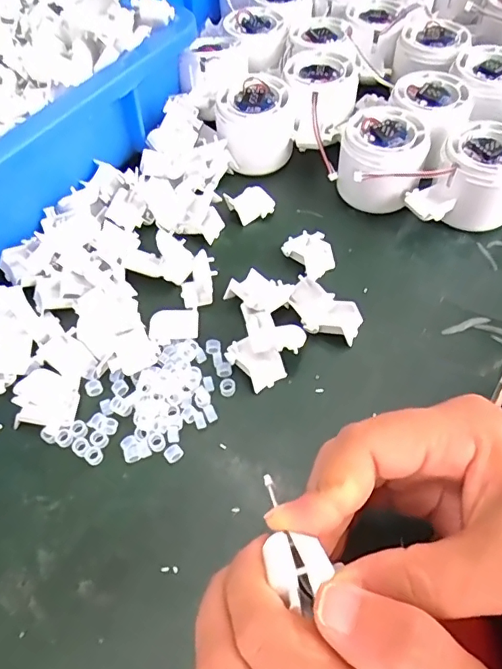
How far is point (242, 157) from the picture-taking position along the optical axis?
1.238ft

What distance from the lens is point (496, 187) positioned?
0.316 metres

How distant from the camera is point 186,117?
1.241ft

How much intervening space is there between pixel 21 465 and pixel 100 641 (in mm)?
99

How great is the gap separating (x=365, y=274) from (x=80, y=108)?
0.221 metres

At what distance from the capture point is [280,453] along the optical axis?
270 mm

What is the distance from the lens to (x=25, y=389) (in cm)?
28.1

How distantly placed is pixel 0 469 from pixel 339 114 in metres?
0.333

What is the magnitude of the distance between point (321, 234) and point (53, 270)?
0.178 metres

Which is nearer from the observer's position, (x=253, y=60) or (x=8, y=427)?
(x=8, y=427)

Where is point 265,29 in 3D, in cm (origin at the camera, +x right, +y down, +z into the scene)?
(1.2, -25.7, 42.7)

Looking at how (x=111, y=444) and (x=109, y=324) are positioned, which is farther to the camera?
(x=109, y=324)

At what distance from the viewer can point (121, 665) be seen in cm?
21.8

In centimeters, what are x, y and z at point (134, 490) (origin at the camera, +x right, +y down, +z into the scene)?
(-6.0, 8.0, 25.9)

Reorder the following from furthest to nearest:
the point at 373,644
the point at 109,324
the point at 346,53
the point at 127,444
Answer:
the point at 346,53 > the point at 109,324 > the point at 127,444 > the point at 373,644

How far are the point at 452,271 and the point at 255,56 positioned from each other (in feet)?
0.812

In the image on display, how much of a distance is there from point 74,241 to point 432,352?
0.242 m

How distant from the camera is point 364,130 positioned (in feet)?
1.132

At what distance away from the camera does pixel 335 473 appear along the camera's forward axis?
0.173m

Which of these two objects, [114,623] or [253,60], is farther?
[253,60]

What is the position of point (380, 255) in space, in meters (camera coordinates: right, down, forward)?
(0.088, -0.054, 0.344)

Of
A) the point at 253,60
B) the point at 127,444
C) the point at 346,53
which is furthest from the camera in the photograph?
the point at 253,60

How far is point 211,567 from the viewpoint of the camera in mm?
238
